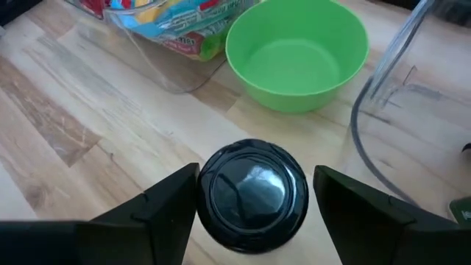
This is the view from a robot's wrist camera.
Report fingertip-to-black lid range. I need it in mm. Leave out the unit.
17
